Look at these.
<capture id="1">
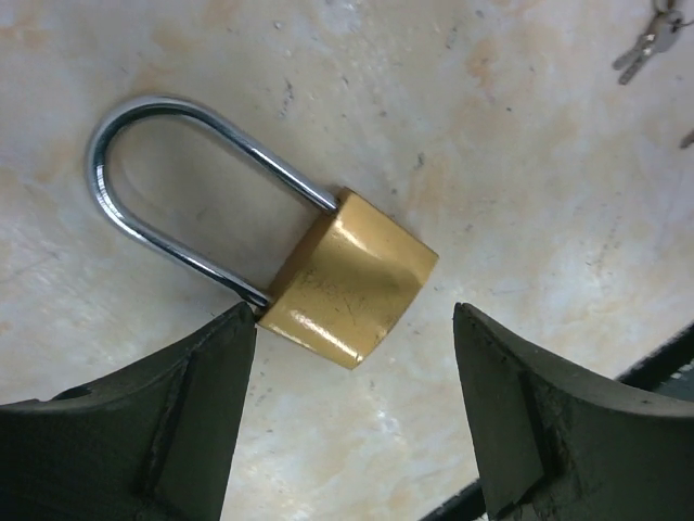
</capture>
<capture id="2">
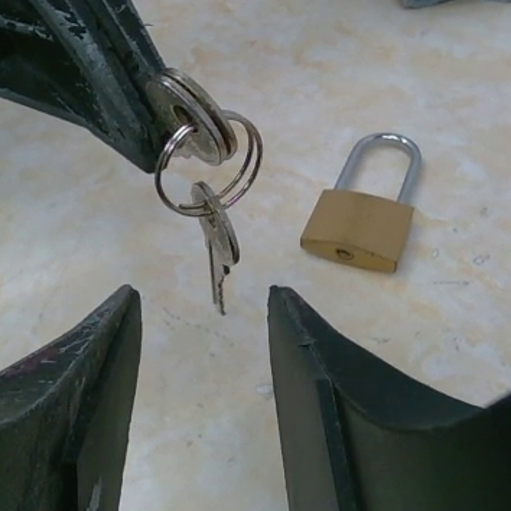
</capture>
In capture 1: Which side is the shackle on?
left
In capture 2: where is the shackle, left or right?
right
